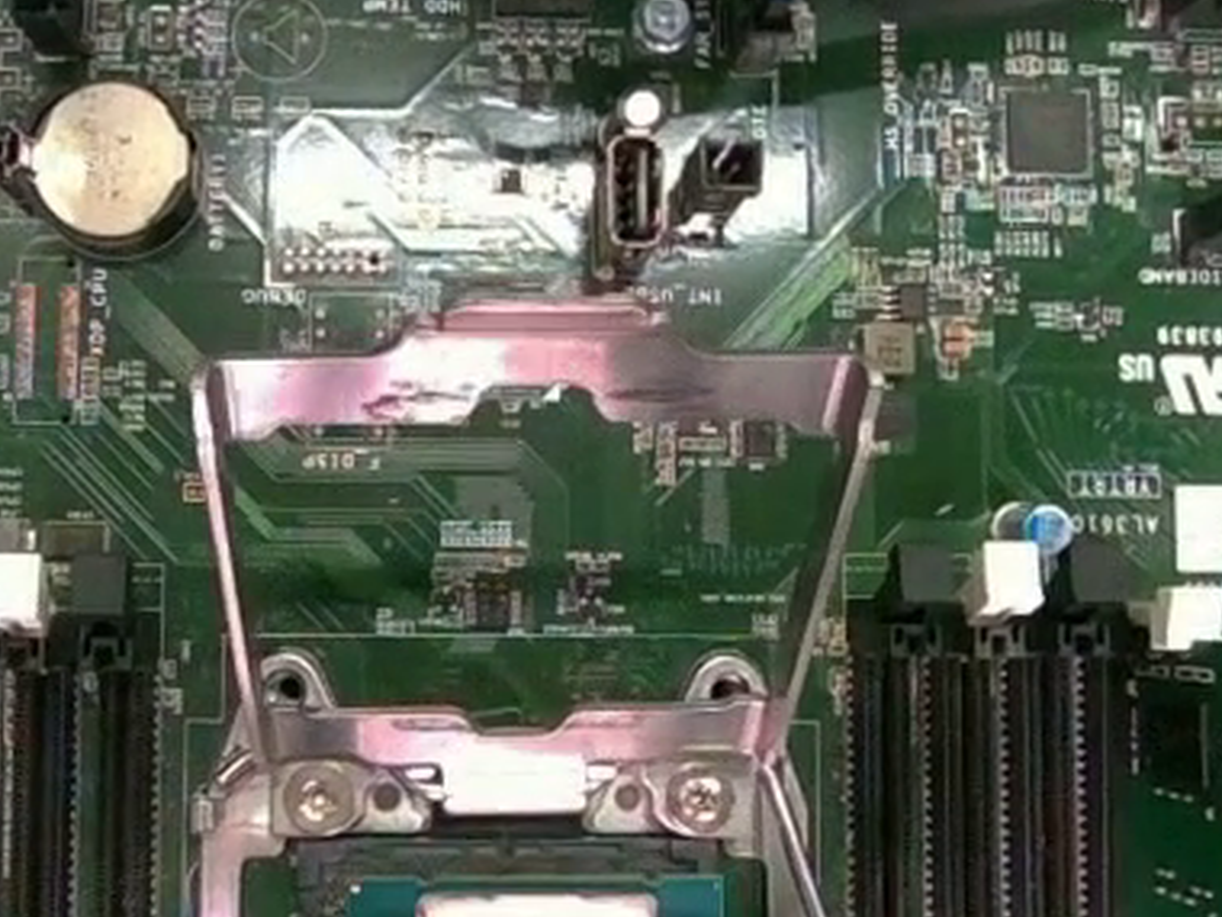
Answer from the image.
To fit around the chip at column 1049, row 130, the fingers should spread 1.2 centimetres.
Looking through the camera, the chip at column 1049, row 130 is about 16.9 centimetres away.
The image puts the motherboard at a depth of 15.4 centimetres.
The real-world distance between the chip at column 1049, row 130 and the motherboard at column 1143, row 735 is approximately 8.0 centimetres.
